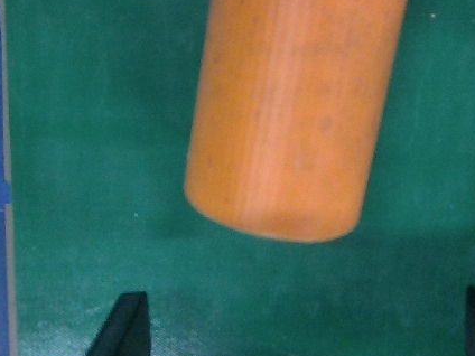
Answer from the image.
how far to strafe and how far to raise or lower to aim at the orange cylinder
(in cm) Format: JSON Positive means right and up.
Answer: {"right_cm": -0.4, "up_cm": 7.5}
